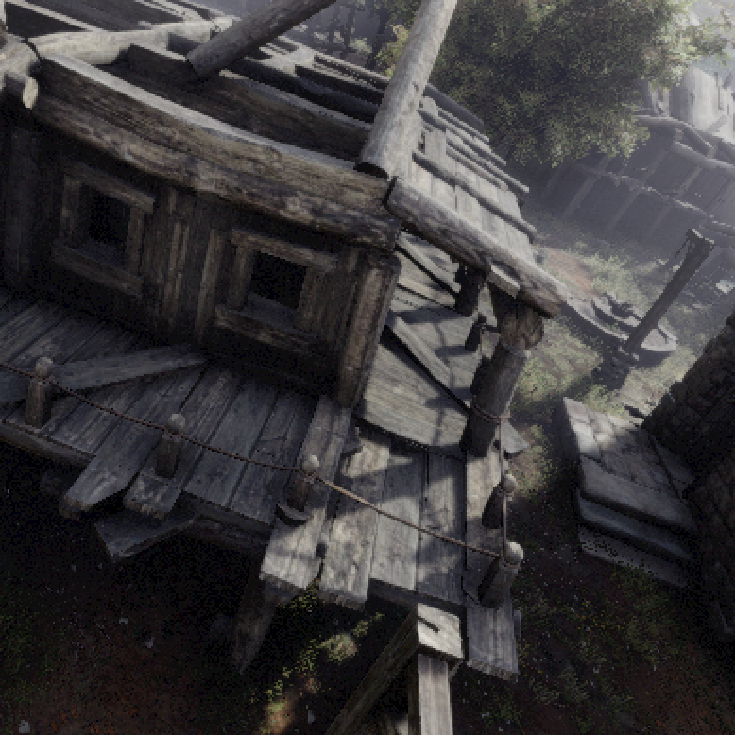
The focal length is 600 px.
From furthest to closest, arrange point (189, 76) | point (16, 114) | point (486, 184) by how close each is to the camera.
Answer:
point (486, 184) > point (189, 76) > point (16, 114)

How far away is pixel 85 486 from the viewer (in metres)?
5.92

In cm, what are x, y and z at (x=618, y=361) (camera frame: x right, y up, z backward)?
(701, 22, -1852)

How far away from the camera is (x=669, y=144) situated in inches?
1190

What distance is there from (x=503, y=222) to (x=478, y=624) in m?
5.55

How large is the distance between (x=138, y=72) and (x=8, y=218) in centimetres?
323

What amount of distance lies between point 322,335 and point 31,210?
4161mm

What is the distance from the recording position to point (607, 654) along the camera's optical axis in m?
11.3

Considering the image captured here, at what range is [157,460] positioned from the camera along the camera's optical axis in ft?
20.6

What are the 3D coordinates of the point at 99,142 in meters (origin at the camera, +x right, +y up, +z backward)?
(-3.26, 2.73, -6.85)

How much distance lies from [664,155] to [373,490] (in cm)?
2890

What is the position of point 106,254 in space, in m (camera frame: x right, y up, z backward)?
(-3.60, 1.57, -7.83)

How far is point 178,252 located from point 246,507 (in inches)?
134

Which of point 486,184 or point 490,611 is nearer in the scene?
point 490,611

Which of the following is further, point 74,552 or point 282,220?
point 74,552

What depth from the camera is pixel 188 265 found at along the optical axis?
25.0 ft

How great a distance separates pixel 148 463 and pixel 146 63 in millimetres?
6244

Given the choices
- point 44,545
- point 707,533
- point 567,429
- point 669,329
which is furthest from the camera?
point 669,329

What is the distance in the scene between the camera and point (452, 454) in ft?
28.4

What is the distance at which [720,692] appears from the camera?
1145 centimetres

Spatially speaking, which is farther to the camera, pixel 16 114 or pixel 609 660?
pixel 609 660

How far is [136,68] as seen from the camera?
880cm

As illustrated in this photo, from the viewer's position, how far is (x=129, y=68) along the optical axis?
8.81 m
